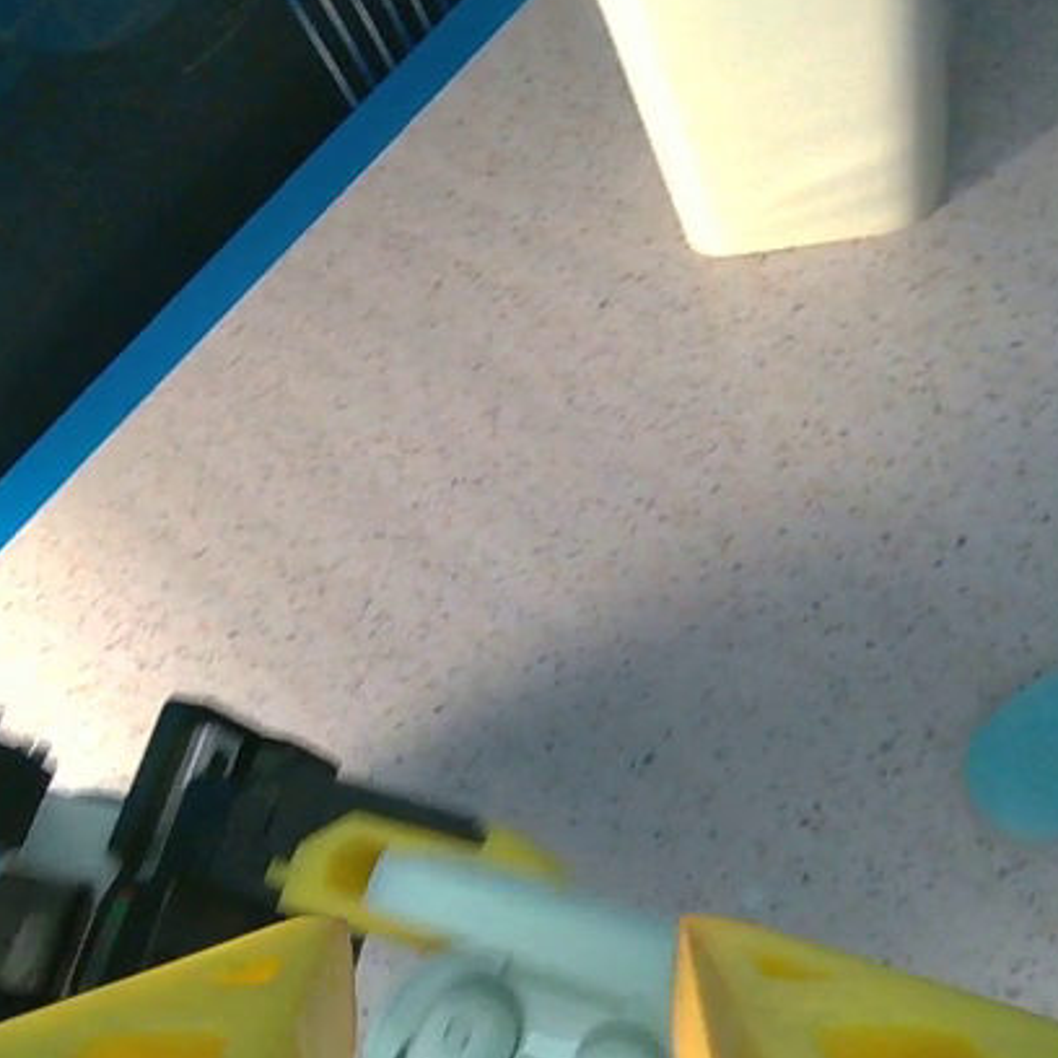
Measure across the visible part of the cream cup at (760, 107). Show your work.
Actual size ≈ 12.3 cm
Endpoints: (639, 107), (947, 107)
Size in pixels = 947 − 639 = 308 px
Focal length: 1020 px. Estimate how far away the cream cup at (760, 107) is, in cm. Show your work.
Distance from the camera = focal length × actual size / size in pixels = 1020 × 12.3 / 308 = 40.7 cm
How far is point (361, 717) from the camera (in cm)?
44.7
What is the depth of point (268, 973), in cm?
7.8
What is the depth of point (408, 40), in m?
0.680
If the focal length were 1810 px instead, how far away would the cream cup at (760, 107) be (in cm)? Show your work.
Distance from the camera = focal length × actual size / size in pixels = 1810 × 12.3 / 308 = 72.3 cm
